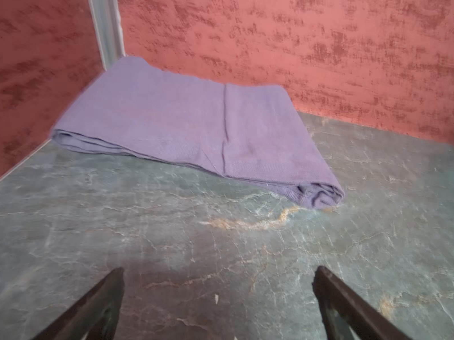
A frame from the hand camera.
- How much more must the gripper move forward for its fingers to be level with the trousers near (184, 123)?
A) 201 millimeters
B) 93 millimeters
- A
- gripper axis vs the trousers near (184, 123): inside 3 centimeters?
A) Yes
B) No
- B
